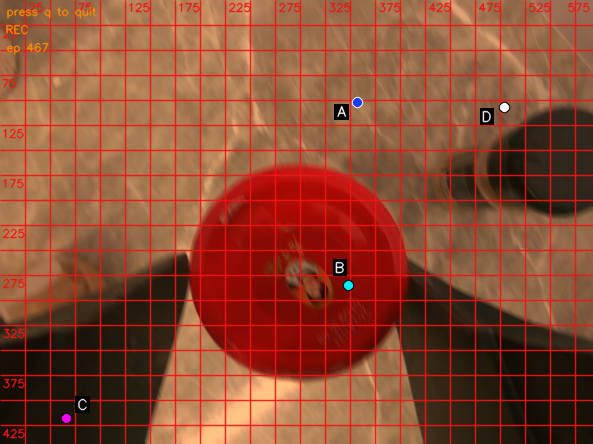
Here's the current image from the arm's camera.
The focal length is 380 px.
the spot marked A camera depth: 24 cm
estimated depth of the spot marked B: 11 cm
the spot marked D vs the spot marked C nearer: The spot marked C
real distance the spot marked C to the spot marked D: 27 cm
